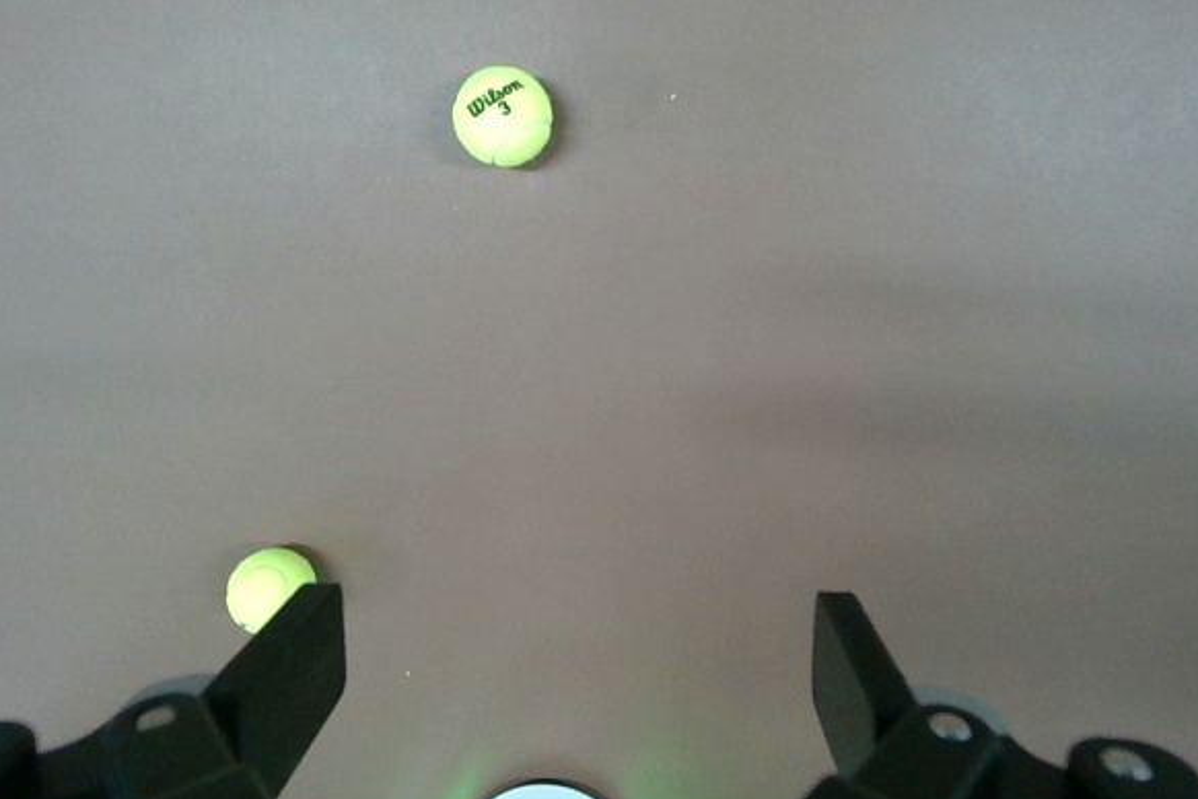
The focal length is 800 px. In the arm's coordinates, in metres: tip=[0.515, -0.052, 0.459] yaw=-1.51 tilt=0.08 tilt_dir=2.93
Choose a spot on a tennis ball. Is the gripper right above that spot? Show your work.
Tennis ball: at (503, 114)
Going straight down, the gripper lands at: (630, 315)
Offset right in the picture: about -0.081 m
Offset up in the picture: about 0.147 m
Picture right, in the arm's axes = (cos(yaw), sin(yaw)) = (cos(-1.51), sin(-1.51)) = (0.061, -0.998)
Picture up, in the arm's axes = (-sin(yaw), cos(yaw)) = (0.998, 0.061)
Move = offset right * picture right + offset up * picture up = -0.081 * (0.061, -0.998) + 0.147 * (0.998, 0.061) = (0.142, 0.090) m
Goal = tip + move = (0.515, -0.052) + (0.142, 0.090) = (0.657, 0.038) m
Length of the move = sqrt(0.142^2 + 0.090^2) = 0.168 m
Lined up (within 0.02 m)? 0.168 >= 0.02, so no
